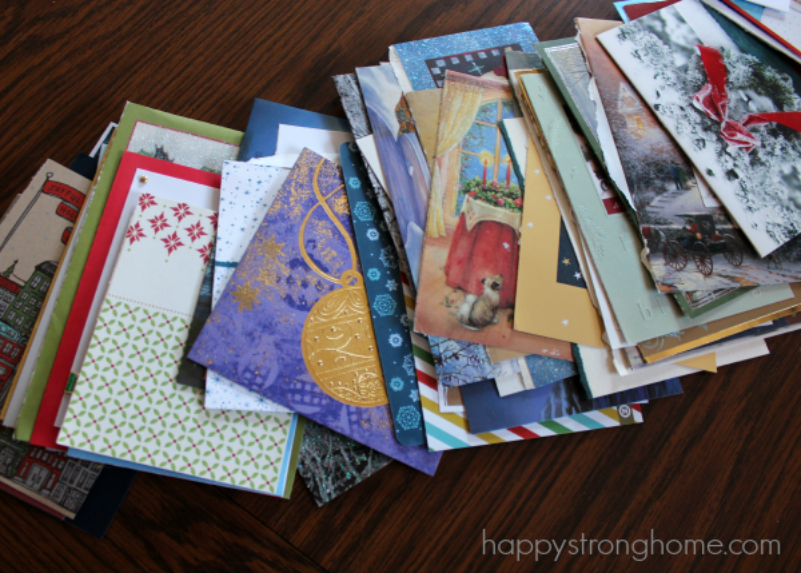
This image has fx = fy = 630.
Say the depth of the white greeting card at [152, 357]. Approximately 13.1 in.
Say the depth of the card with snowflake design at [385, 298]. Approximately 13.6 in.
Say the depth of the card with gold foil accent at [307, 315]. Approximately 13.4 in.
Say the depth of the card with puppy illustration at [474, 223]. Approximately 13.4 in.
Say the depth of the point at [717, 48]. Approximately 14.0 in.
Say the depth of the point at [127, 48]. Approximately 15.7 in.
